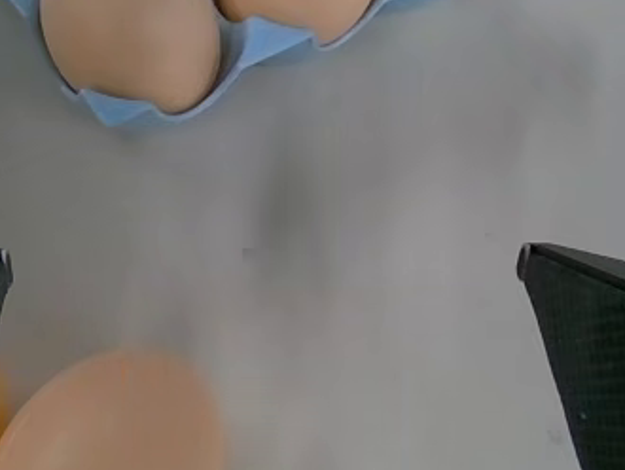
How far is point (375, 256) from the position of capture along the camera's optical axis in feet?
0.65

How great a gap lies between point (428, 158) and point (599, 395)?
13.9 centimetres

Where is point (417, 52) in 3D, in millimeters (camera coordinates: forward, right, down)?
(243, 33, -59)

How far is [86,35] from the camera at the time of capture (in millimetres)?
177

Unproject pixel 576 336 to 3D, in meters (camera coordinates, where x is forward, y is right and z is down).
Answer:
(0.095, 0.032, 0.012)

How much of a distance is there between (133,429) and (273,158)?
97mm

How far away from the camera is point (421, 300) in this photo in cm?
19.4

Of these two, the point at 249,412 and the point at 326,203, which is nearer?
the point at 249,412

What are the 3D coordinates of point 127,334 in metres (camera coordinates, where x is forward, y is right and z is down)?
(0.171, -0.043, 0.023)

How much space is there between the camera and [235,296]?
18.3cm

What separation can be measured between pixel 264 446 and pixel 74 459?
0.05m

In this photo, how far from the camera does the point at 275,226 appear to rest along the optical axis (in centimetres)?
19.7

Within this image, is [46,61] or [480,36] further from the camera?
[480,36]

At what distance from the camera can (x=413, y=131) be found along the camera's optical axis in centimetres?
22.5

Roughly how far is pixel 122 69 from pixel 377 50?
0.299ft

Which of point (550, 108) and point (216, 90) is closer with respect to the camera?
point (216, 90)

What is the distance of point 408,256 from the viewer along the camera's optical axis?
0.657 ft

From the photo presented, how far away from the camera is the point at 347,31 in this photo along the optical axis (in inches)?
8.41

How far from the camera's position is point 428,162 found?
22.0cm

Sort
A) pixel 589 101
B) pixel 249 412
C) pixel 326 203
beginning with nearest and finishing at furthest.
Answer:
pixel 249 412, pixel 326 203, pixel 589 101

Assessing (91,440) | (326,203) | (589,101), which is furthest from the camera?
(589,101)

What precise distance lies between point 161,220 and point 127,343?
3.6 cm

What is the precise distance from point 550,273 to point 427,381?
0.277ft
